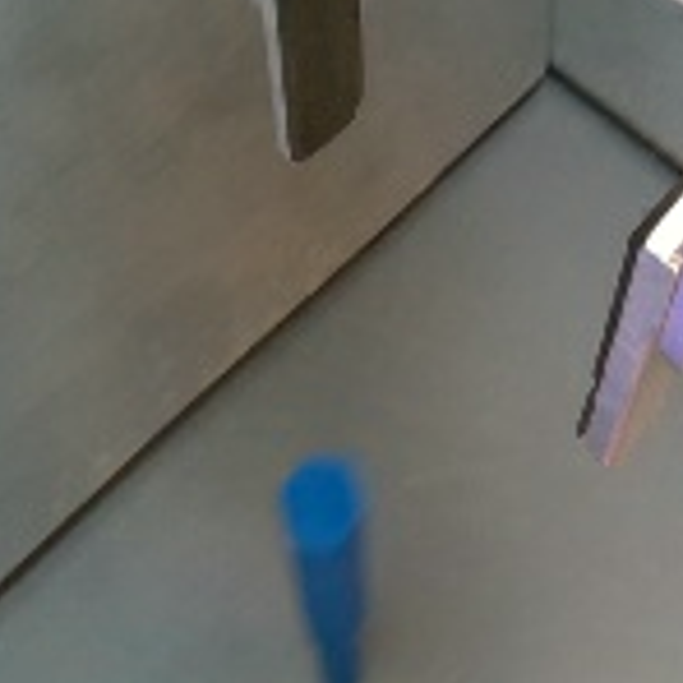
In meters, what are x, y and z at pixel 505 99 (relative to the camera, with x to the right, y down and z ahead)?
(0.091, -0.101, 0.400)

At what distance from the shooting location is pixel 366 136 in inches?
14.15

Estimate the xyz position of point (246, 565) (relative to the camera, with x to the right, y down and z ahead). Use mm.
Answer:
(-38, 68, 291)

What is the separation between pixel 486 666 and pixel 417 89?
21.8cm

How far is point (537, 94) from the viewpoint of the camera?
0.420 m

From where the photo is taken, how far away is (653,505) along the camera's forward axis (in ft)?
0.956

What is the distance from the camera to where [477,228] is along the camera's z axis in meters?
0.372

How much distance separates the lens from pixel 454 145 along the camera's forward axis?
0.384 m

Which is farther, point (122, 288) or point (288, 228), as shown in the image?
point (288, 228)

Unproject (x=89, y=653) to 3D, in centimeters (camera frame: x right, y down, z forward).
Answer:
(-9.5, 8.9, 27.9)

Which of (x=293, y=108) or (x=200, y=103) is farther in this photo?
(x=200, y=103)

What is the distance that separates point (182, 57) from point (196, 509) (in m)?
0.143

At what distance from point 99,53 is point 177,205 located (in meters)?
0.053

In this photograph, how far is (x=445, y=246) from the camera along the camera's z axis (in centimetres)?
36.7

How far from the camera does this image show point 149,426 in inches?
12.28

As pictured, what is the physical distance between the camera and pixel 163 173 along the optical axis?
0.313 metres

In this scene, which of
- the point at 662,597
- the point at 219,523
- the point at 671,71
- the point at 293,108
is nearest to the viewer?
the point at 293,108

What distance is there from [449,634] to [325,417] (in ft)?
0.302

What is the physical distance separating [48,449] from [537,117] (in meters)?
0.286

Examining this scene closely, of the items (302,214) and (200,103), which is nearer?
(200,103)

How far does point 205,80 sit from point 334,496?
18.3 centimetres

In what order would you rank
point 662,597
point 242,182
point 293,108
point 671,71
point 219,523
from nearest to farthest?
point 293,108 < point 662,597 < point 219,523 < point 242,182 < point 671,71

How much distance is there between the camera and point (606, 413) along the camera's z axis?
0.128 m
